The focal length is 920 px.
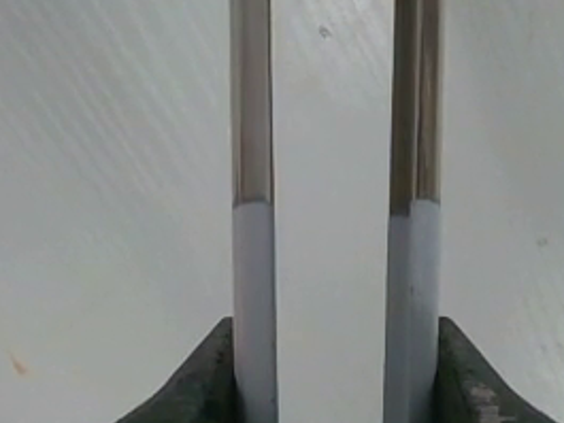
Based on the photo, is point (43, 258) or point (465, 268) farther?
point (43, 258)

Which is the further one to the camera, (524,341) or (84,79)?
(524,341)

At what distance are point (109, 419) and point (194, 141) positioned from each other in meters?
0.12

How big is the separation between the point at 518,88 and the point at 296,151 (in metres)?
0.06

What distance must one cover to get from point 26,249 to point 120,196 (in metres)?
0.04

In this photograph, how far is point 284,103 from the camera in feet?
0.82

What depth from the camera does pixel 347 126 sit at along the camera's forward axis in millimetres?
250

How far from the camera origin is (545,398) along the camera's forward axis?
292 mm

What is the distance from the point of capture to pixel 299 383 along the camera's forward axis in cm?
30.6

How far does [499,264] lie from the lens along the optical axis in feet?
0.87

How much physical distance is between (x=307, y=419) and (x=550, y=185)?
0.12m

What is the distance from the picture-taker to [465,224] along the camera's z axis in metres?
0.26

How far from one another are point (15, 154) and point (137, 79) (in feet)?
0.16

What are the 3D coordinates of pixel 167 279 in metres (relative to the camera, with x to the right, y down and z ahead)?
(-0.035, 0.021, 0.292)

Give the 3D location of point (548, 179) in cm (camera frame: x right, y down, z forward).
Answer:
(7.3, -0.9, 24.8)

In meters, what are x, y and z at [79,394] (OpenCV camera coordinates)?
(-0.070, 0.064, 0.328)

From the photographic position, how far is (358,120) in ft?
0.82

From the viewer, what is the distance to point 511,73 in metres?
0.23

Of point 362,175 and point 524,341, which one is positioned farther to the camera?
point 524,341

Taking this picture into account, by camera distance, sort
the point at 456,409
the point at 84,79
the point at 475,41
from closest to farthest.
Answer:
the point at 456,409
the point at 475,41
the point at 84,79

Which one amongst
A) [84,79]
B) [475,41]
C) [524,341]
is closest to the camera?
[475,41]

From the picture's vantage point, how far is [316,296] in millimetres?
285

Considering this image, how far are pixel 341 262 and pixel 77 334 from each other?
96mm
